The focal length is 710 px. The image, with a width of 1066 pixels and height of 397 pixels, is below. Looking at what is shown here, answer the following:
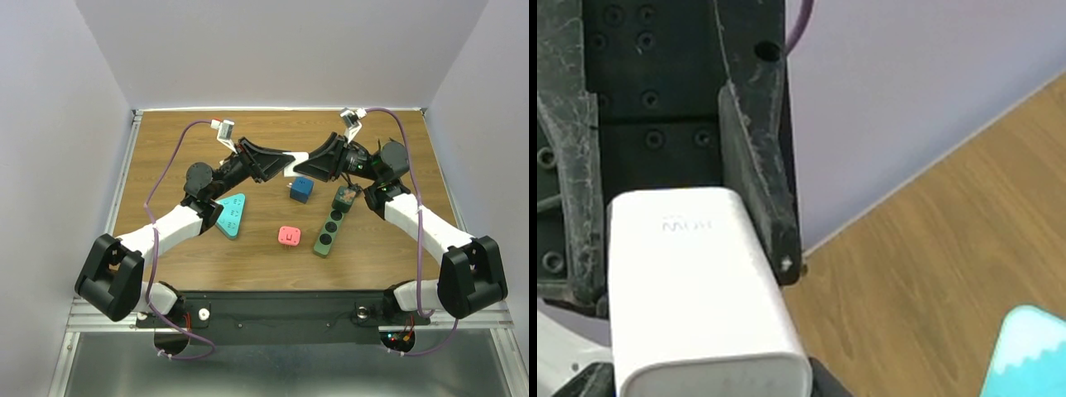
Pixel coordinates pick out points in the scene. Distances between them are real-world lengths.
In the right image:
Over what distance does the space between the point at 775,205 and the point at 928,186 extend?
60.2 centimetres

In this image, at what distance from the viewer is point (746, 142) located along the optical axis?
17.1 centimetres

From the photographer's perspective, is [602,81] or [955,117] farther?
[955,117]

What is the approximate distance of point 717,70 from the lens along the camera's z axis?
0.219 metres

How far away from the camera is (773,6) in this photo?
0.697 feet

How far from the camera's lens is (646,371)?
4.19 inches

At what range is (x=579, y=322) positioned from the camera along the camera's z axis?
86.9 centimetres

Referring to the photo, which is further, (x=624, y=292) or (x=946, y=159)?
(x=946, y=159)

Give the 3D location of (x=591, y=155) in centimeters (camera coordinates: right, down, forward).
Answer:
(-4.8, -1.0, 16.1)

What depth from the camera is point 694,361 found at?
0.353 ft

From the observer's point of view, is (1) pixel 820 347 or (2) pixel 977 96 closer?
(1) pixel 820 347

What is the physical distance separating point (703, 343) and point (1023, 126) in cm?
65.0

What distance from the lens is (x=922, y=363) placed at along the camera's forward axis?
0.569 metres

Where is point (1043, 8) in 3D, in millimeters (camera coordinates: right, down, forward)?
(242, -190, 769)

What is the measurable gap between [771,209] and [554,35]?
86 millimetres

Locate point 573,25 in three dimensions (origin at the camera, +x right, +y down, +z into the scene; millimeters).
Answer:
(-62, -47, 195)

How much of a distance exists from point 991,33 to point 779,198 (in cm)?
67.1

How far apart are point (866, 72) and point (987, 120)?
0.150 metres

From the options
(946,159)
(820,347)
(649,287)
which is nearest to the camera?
(649,287)

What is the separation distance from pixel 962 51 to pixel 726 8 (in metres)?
0.609

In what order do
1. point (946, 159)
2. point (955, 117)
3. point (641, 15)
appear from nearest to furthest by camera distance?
point (641, 15) < point (946, 159) < point (955, 117)

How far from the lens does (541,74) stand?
18.2cm

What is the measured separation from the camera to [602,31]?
21.5 cm
